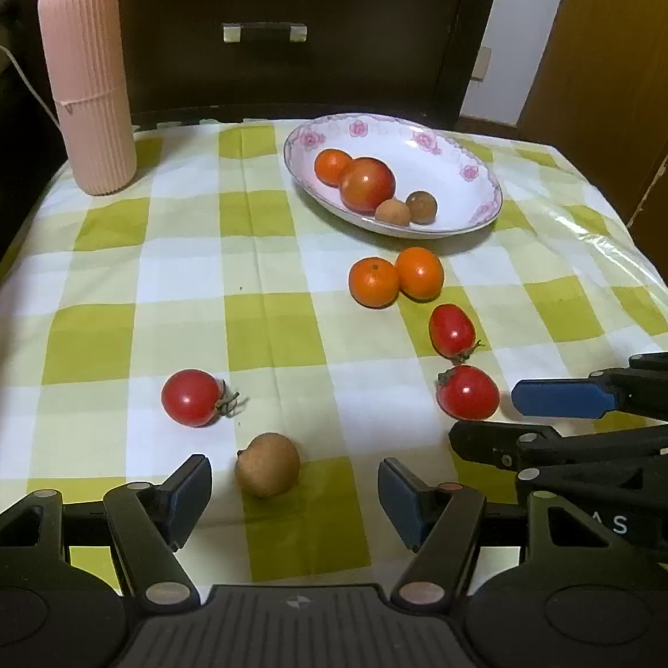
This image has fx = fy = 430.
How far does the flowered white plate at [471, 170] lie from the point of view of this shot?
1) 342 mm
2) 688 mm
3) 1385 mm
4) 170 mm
1) 342 mm
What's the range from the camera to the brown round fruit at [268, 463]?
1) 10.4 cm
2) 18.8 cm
2) 18.8 cm
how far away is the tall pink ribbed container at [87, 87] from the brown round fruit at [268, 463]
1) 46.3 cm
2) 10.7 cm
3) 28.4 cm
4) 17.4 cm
3) 28.4 cm
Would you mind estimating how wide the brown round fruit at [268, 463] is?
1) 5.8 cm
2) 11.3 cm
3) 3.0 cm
3) 3.0 cm
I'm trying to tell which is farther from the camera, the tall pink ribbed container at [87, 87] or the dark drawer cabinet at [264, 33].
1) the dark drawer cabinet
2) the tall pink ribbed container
1) the dark drawer cabinet
